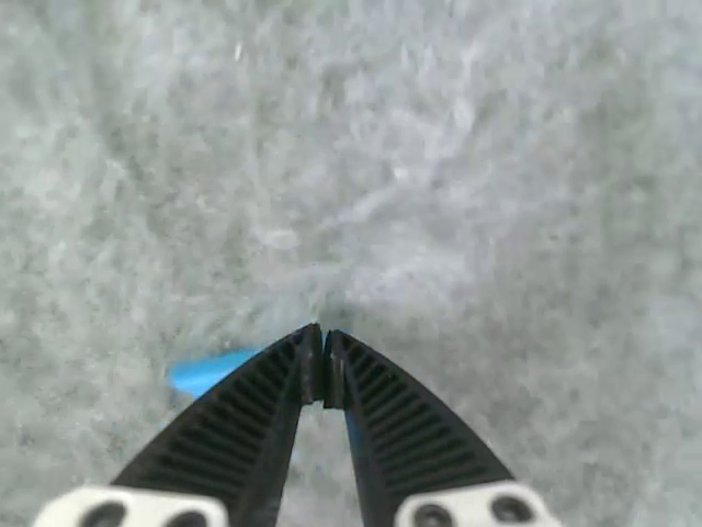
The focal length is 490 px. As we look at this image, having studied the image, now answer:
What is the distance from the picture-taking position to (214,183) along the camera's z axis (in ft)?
0.375

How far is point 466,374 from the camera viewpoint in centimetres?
14.2

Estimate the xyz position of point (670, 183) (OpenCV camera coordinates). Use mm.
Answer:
(77, -20, 124)

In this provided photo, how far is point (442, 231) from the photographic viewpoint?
122 millimetres

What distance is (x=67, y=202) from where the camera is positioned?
112 mm

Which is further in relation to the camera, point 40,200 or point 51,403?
point 51,403

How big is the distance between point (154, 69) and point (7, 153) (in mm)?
37

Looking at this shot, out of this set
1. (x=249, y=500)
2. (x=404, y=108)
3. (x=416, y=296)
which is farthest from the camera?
(x=416, y=296)

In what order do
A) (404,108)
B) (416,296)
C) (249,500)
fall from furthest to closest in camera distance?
1. (416,296)
2. (404,108)
3. (249,500)

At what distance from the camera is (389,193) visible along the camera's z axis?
0.117 meters

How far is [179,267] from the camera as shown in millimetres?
121

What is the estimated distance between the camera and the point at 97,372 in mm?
131

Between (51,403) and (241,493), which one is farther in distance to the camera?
(51,403)

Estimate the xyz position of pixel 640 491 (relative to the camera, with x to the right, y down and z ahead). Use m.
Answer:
(0.094, 0.077, 0.168)

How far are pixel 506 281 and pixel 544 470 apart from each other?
71mm

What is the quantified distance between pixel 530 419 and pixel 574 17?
0.110 m

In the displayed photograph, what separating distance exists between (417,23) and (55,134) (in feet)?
0.264

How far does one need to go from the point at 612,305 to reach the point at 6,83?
15.5cm

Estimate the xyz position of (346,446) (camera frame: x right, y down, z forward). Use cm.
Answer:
(-0.5, 5.5, 15.0)

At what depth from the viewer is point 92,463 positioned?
143 mm

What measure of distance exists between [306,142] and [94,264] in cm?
5.9

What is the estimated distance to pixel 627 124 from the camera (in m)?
0.116

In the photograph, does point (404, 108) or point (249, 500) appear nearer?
point (249, 500)
